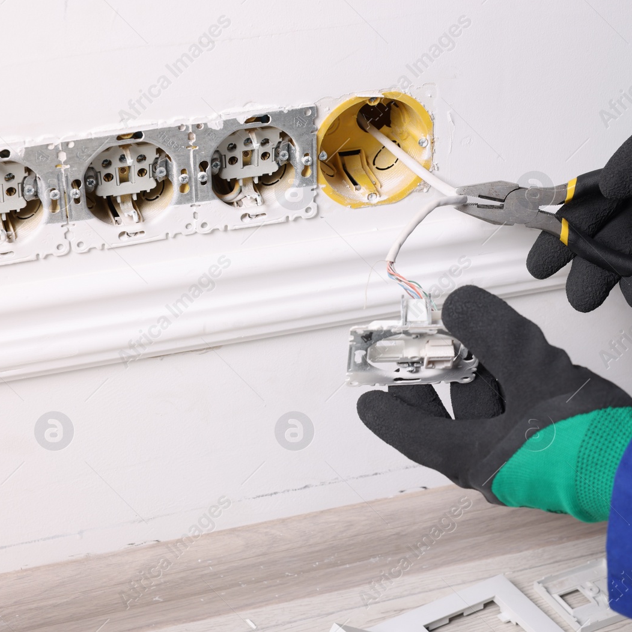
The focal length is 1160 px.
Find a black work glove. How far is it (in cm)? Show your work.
Pixel: (513, 415)
Opposite edges: (369, 391), (620, 458)
Apparent size = √((620 - 369)² + (458 - 391)²) = 260 px
Actual size ≈ 13.9 cm
Depth = focal length · actual size / apparent size = 1160 · 13.9 / 260 = 62.0 cm
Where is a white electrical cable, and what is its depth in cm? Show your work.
Pixel: (407, 158)
Opposite edges: (357, 119), (455, 194)
Apparent size = √((455 - 357)² + (194 - 119)²) = 123 px
Actual size ≈ 8.1 cm
Depth = focal length · actual size / apparent size = 1160 · 8.1 / 123 = 76.4 cm
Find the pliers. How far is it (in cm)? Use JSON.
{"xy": [578, 242], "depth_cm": 72.6}
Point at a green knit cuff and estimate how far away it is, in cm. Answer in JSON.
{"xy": [571, 465], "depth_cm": 60.8}
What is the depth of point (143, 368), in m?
0.77
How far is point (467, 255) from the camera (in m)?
0.80
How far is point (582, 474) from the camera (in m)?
0.61
